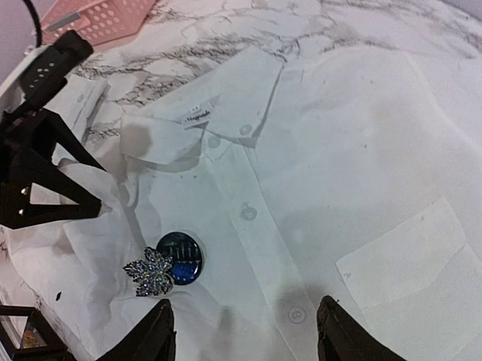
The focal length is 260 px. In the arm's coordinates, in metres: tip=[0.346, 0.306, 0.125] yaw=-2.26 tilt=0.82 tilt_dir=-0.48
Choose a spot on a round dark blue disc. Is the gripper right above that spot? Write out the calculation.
Round dark blue disc: at (176, 244)
Going straight down, the gripper lands at: (271, 294)
Gap right in the image ≈ -0.073 m
Gap up in the image ≈ 0.038 m
Image right, in the arm's axes = (cos(yaw), sin(yaw)) = (cos(-2.26), sin(-2.26)) = (-0.636, -0.772)
Image up, in the arm's axes = (-sin(yaw), cos(yaw)) = (0.772, -0.636)
Move = gap right × image right + gap up × image up = -0.073 × (-0.636, -0.772) + 0.038 × (0.772, -0.636) = (0.076, 0.032) m
New position = tip + move = (0.346, 0.306) + (0.076, 0.032) = (0.422, 0.338) m
Distance to move = √(0.076² + 0.032²) = 0.082 m
Lined up (within 0.02 m)? 0.082 ≥ 0.02, so no
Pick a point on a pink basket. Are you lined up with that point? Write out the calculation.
Pink basket: at (101, 20)
Going straight down, the gripper lands at: (271, 294)
Gap right in the image ≈ -0.211 m
Gap up in the image ≈ 0.336 m
Image right, in the arm's axes = (cos(yaw), sin(yaw)) = (cos(-2.26), sin(-2.26)) = (-0.636, -0.772)
Image up, in the arm's axes = (-sin(yaw), cos(yaw)) = (0.772, -0.636)
Move = gap right × image right + gap up × image up = -0.211 × (-0.636, -0.772) + 0.336 × (0.772, -0.636) = (0.394, -0.051) m
New position = tip + move = (0.346, 0.306) + (0.394, -0.051) = (0.740, 0.255) m
Distance to move = √(0.394² + (-0.051)²) = 0.397 m
Lined up (within 0.02 m)? 0.397 ≥ 0.02, so no
